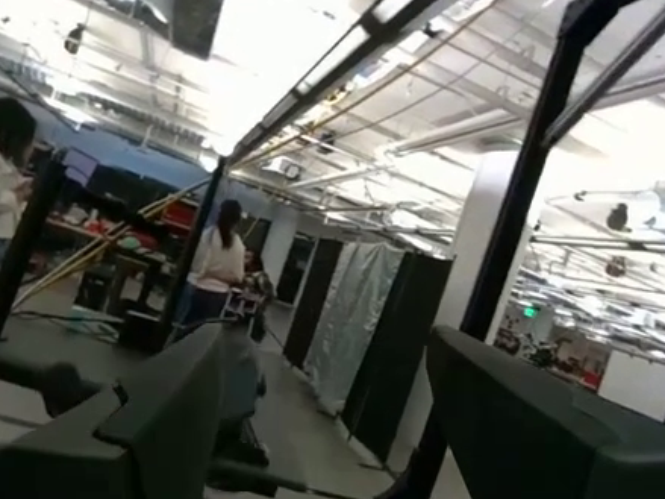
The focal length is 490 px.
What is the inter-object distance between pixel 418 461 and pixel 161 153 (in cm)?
464.5

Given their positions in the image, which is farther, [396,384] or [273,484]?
[396,384]

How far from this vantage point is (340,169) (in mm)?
5290

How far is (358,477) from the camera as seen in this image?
3203 mm

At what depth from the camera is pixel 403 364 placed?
3.78 m

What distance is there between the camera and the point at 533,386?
78 mm

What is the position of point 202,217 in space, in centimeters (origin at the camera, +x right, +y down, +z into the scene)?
(-27.6, -6.7, 101.6)

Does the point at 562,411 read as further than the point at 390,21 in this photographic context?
No

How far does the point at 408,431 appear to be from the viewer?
12.199 ft

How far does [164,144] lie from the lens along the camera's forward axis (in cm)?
481.6

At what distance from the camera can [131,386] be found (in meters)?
0.07

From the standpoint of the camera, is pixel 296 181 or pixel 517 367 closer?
pixel 517 367

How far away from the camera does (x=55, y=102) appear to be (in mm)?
4534

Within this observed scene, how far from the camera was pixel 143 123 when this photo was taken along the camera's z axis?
15.604ft

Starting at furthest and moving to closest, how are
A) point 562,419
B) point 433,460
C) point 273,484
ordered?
point 273,484 → point 433,460 → point 562,419

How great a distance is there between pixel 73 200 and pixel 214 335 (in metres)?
1.05

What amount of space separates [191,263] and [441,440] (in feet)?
1.96

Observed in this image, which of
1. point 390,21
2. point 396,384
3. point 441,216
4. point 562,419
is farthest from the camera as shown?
point 441,216

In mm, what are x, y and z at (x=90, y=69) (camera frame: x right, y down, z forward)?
(-2352, -1752, 4558)

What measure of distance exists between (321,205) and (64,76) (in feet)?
9.43

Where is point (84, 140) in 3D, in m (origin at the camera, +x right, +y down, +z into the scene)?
(-2.478, -1.090, 4.674)

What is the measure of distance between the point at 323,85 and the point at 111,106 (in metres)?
2.83
